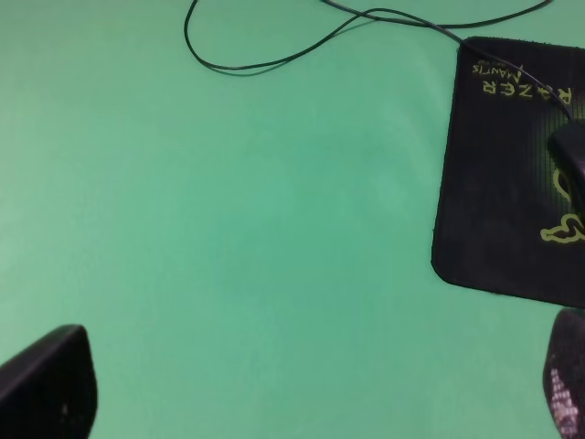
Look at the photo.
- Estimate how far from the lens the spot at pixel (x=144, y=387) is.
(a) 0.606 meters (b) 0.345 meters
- (b)
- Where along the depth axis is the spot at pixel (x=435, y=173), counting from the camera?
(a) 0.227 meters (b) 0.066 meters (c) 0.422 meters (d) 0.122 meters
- (c)
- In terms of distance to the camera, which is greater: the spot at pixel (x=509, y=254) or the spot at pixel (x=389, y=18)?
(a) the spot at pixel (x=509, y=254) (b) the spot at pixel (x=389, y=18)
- (b)
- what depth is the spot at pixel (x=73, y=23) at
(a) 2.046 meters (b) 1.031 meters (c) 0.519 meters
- (c)
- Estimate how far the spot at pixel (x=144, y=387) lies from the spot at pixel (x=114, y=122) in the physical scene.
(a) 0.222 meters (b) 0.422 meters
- (a)
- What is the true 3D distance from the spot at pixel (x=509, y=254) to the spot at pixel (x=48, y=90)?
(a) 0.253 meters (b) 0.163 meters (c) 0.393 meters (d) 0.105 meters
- (c)
